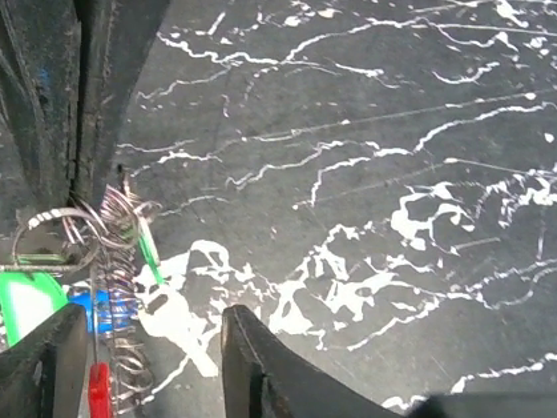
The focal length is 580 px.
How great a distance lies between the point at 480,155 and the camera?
35.0 cm

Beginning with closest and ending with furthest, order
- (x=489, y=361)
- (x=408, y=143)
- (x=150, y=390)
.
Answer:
1. (x=150, y=390)
2. (x=489, y=361)
3. (x=408, y=143)

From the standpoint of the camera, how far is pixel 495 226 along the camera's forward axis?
1.116ft

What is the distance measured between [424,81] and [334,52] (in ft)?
0.180

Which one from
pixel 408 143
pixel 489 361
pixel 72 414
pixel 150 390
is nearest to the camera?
pixel 72 414

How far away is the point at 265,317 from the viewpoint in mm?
302

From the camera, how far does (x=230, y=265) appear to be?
12.03 inches

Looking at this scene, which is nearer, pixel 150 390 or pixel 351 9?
pixel 150 390

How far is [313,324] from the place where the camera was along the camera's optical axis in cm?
30.6

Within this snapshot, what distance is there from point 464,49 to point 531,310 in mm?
155

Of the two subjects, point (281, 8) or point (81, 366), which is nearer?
point (81, 366)

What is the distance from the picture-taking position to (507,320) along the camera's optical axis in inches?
12.86

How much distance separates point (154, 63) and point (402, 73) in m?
0.143

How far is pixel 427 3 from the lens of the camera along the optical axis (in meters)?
0.372

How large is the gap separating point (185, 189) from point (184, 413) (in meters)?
0.118

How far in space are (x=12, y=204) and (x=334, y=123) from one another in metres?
0.184

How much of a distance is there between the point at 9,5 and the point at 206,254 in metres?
0.214

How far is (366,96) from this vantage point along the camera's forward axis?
347mm

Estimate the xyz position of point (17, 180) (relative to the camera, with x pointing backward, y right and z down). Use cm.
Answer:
(-29.6, -14.1, -1.6)

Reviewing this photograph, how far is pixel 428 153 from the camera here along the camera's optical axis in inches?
13.57

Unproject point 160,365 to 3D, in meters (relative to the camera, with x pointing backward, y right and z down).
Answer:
(-0.285, -0.060, 0.080)

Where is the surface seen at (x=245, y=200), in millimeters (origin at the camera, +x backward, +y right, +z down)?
(-317, -19, -4)

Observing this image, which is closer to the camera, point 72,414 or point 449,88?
point 72,414
